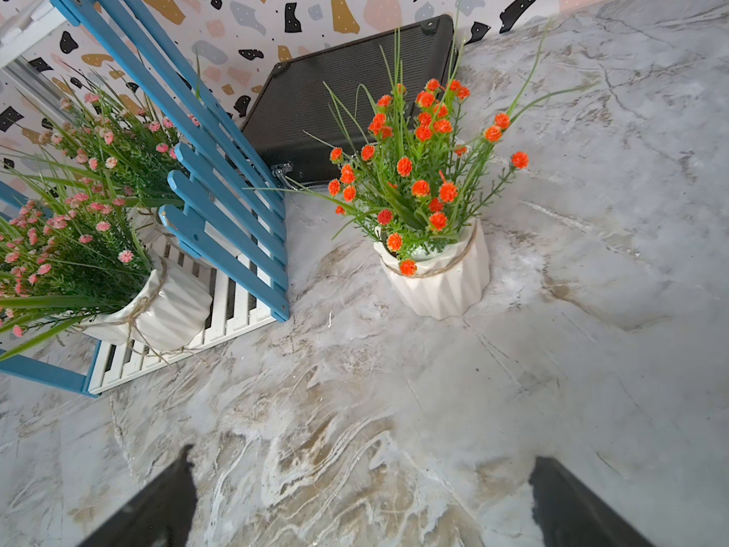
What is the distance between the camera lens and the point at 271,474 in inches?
12.27

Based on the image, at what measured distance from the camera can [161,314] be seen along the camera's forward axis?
370 millimetres

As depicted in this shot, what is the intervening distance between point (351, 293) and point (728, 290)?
300 millimetres

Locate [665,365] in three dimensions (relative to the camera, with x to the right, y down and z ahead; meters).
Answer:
(0.207, 0.059, 0.239)

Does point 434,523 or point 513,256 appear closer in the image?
point 434,523

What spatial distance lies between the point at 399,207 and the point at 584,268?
18.4cm

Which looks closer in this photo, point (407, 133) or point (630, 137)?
point (407, 133)

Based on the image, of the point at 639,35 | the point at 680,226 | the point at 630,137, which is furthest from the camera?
the point at 639,35

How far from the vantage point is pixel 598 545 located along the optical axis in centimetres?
6.9

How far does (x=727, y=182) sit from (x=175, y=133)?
0.504 metres

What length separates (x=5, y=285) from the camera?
320 millimetres

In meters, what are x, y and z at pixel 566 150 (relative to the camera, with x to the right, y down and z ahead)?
(0.204, -0.116, 0.355)

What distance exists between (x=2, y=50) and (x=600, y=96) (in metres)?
0.521

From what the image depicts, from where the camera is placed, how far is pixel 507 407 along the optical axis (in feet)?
0.867

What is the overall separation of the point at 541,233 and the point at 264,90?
47.1 centimetres

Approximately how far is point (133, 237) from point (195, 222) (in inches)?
3.13

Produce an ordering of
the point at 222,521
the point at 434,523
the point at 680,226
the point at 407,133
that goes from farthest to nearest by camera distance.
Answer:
the point at 222,521 > the point at 680,226 > the point at 434,523 > the point at 407,133

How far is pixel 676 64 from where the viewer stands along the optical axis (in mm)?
353

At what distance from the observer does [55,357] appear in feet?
1.786

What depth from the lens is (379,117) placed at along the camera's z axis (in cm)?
23.3

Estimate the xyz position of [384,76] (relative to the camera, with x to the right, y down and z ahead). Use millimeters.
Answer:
(25, -227, 438)

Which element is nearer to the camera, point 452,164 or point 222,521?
point 452,164

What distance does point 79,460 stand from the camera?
0.414m
